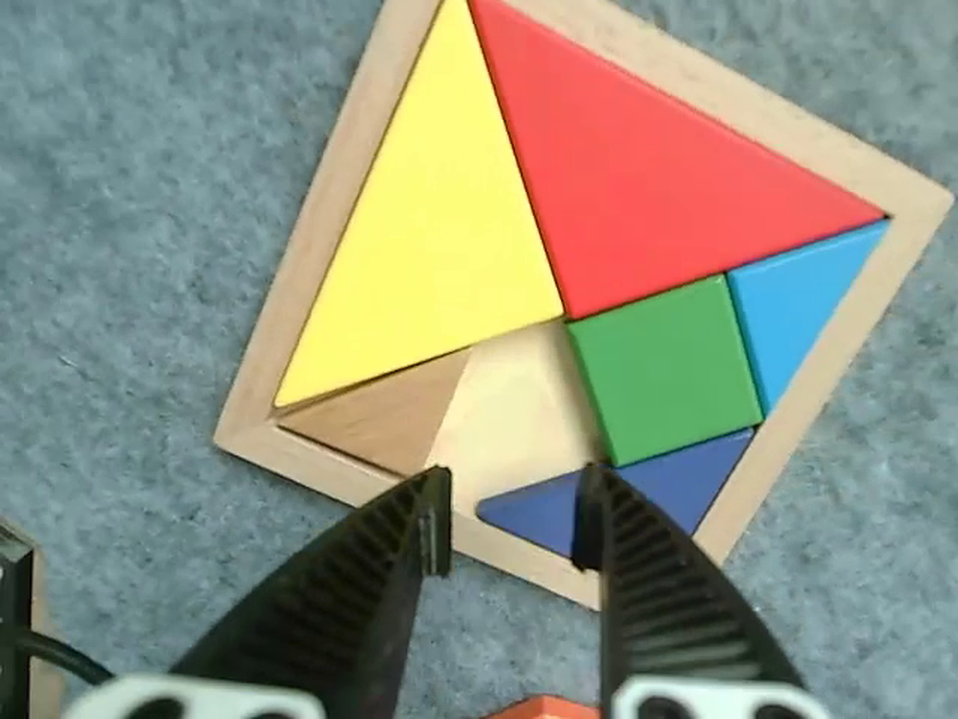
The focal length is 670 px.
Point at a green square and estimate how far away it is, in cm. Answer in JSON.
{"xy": [663, 360], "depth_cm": 14.4}
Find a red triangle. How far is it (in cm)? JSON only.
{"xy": [653, 201], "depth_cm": 13.6}
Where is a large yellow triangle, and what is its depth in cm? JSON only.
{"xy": [440, 270], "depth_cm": 14.1}
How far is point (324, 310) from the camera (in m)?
0.14
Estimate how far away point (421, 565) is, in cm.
11.1
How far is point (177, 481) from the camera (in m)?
0.17
